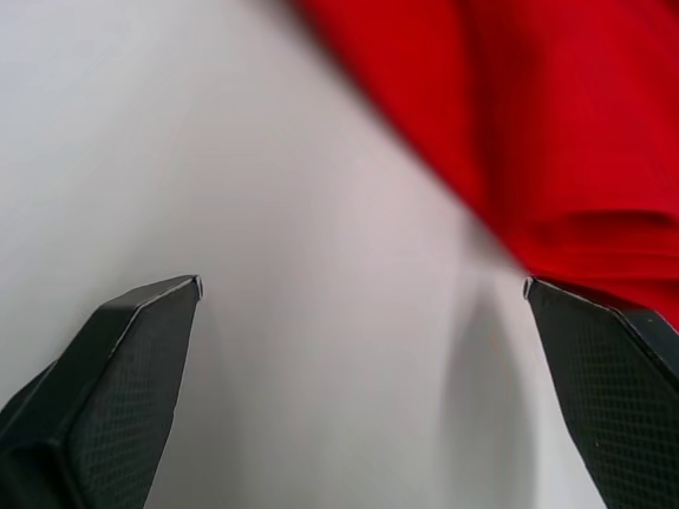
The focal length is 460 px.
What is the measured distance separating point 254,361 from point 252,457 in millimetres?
18

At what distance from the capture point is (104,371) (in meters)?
0.062

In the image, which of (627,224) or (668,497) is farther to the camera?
(627,224)

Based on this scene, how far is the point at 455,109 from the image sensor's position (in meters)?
0.133

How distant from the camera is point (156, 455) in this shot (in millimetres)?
77

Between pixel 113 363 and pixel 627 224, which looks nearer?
pixel 113 363

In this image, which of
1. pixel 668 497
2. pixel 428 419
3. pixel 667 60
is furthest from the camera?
pixel 667 60

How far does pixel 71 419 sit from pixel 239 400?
0.132ft

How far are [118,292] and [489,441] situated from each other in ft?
0.287

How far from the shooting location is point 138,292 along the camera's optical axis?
80 mm

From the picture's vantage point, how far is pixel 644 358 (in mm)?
64

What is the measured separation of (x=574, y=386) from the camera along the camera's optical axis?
0.269 feet

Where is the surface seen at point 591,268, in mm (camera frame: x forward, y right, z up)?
(116, 64, -4)

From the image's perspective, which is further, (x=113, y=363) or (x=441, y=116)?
(x=441, y=116)

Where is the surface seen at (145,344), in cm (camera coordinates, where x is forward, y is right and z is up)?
(7.3, -3.1, -1.4)

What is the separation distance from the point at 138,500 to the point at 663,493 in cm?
7.5

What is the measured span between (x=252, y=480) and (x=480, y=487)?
4.9 centimetres

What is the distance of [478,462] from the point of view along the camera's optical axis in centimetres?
10.2

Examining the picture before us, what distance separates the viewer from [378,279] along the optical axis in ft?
0.369

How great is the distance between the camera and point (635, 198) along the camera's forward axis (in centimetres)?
10.4

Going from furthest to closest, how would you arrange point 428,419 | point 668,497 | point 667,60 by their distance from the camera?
point 667,60, point 428,419, point 668,497

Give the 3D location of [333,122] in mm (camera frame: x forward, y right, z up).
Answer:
(127, -2, 37)

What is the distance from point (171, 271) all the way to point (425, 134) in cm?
7.8
